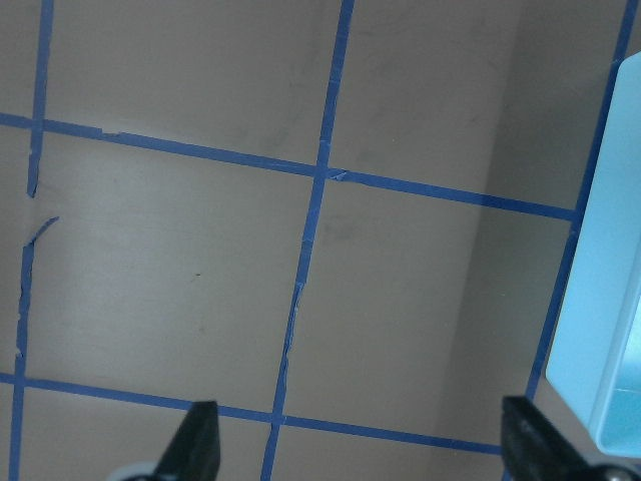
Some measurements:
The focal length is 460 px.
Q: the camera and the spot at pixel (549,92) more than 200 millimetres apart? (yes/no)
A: yes
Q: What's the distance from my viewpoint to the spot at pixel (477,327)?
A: 438 millimetres
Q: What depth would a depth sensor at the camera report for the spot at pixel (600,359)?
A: 358 millimetres
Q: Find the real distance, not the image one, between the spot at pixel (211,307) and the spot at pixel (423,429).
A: 239 millimetres
